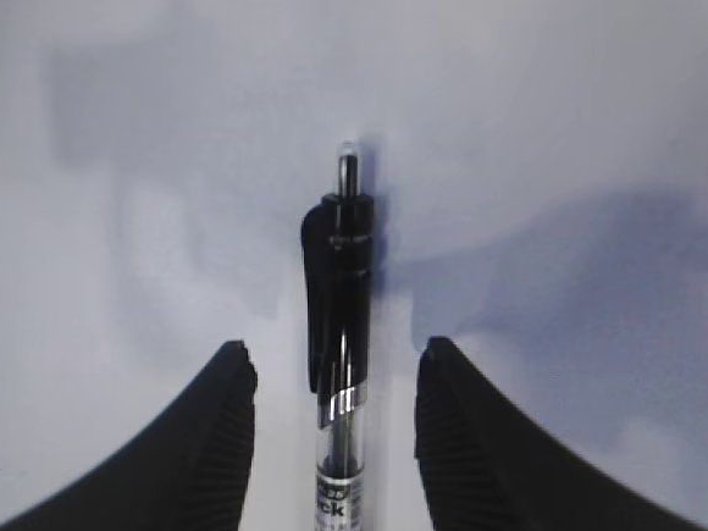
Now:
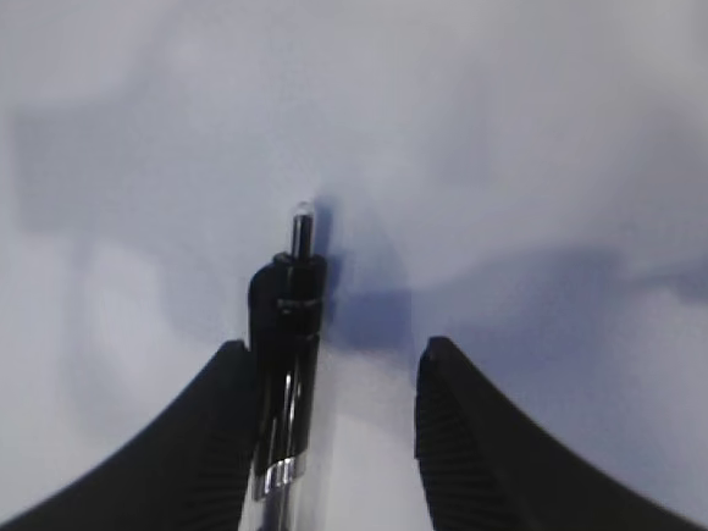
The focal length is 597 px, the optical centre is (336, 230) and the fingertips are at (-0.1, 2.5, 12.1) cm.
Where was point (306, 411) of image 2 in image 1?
[363, 344]
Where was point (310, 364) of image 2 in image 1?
[364, 299]
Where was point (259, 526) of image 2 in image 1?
[326, 454]
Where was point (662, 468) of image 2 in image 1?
out of view
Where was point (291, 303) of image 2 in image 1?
[341, 239]
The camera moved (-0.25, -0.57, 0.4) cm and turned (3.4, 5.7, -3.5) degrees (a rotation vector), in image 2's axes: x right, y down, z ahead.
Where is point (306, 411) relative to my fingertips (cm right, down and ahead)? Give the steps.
Match in image 1: (363, 344)
Lens distortion: small
With the camera's turn undone = (363, 344) rotated by (-3.4, -5.7, 3.5) degrees = (295, 381)
Shift in y = 381 − 411 = -30 px
Pixels from centre = 381 − 230 = 151 px
Depth = (focal length × move down − pixels from centre × move ahead) ÷ shift = (597 × (-0.57) − 151 × 0.4) ÷ (-30) = (-340.29 − 60.4) ÷ (-30) = -400.69 ÷ (-30) = 13.4 cm
Right of the camera = (x − centre x) × depth ÷ focal length = (306 − 336) × 13.4 ÷ 597 = -0.7 cm
Down from the camera = (y − centre y) × depth ÷ focal length = (411 − 230) × 13.4 ÷ 597 = 4.1 cm
Offset = (right, down, depth) − fingertips = (-0.7, 4.1, 13.4) − (-0.1, 2.5, 12.1) = (-0.6, 1.6, 1.3) cm
Is that point where the fingertips would close? no
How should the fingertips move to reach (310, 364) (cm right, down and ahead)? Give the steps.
Match in image 1: (364, 299)
Lens distortion: small
With the camera's turn undone = (364, 299) rotated by (-3.4, -5.7, 3.5) degrees = (299, 335)
Shift in y = 335 − 364 = -29 px
Pixels from centre = 335 − 230 = 105 px
Depth = (focal length × move down − pixels from centre × move ahead) ÷ shift = (597 × (-0.57) − 105 × 0.4) ÷ (-29) = (-340.29 − 42) ÷ (-29) = -382.29 ÷ (-29) = 13.2 cm
Right of the camera = (x − centre x) × depth ÷ focal length = (310 − 336) × 13.2 ÷ 597 = -0.6 cm
Down from the camera = (y − centre y) × depth ÷ focal length = (364 − 230) × 13.2 ÷ 597 = 3.0 cm
Offset = (right, down, depth) − fingertips = (-0.6, 3.0, 13.2) − (-0.1, 2.5, 12.1) = (-0.5, 0.5, 1.1) cm
Is that point where the fingertips would close? maybe
